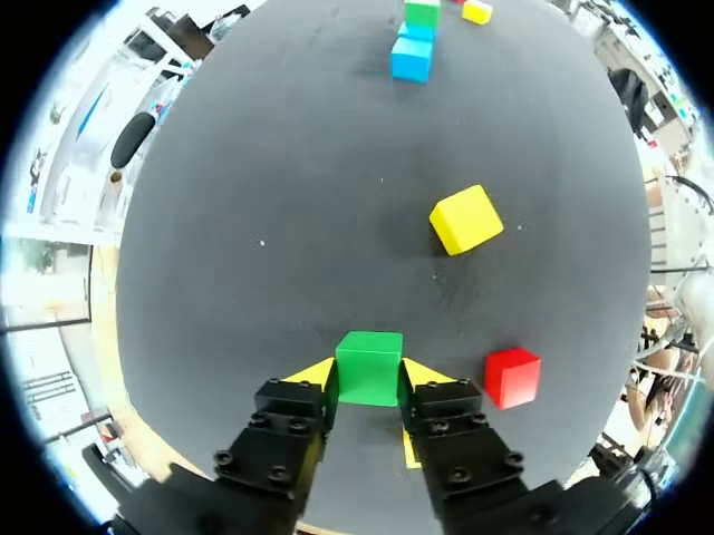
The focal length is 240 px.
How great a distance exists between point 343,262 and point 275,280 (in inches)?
2.04

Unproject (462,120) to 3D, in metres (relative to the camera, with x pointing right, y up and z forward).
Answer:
(0.075, 0.120, 0.146)

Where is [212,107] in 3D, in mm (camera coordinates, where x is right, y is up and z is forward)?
(-175, 186, 171)

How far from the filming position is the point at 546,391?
137 mm

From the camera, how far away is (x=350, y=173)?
0.507ft

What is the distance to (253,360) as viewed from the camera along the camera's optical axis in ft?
0.527

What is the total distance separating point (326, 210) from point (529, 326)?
0.170 m

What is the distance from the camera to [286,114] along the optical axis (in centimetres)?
16.1

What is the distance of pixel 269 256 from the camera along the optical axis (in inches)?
6.29

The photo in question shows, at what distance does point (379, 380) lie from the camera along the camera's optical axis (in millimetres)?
103

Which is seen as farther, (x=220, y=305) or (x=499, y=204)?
(x=220, y=305)

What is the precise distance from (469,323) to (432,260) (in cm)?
5.0

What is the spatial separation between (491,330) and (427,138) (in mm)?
145

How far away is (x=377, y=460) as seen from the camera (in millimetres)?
150

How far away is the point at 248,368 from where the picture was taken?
0.529 feet

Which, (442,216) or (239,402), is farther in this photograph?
(239,402)

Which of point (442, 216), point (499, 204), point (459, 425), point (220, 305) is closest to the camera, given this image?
point (459, 425)
